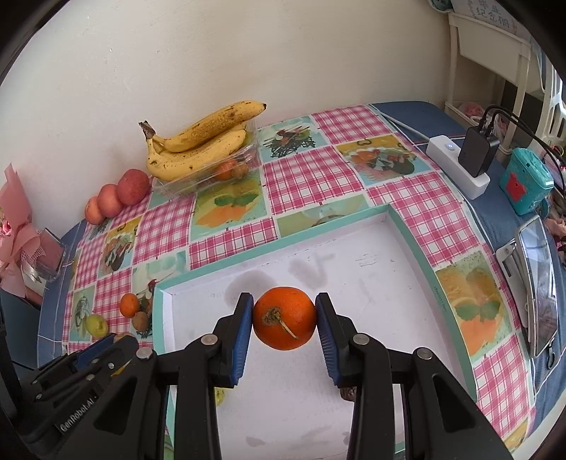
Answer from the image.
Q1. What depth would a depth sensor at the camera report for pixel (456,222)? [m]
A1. approx. 0.210m

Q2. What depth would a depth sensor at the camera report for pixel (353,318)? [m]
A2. approx. 0.192m

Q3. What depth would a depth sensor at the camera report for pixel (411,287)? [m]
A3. approx. 0.190m

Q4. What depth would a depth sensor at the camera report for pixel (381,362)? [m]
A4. approx. 0.060m

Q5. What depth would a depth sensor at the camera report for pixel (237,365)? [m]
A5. approx. 0.068m

